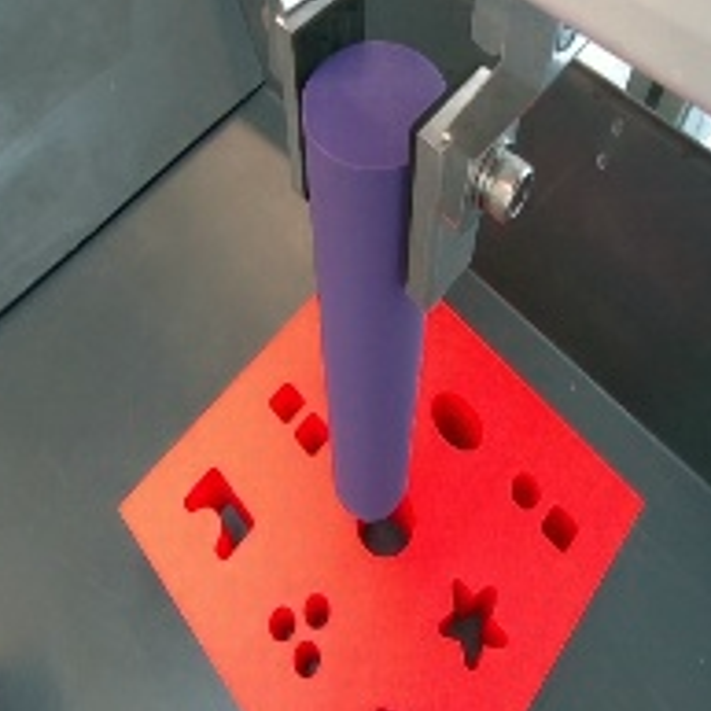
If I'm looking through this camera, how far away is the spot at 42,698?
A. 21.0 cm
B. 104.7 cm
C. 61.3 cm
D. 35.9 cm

D

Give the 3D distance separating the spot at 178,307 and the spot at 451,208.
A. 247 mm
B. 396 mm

B

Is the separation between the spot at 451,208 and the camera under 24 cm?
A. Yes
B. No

A

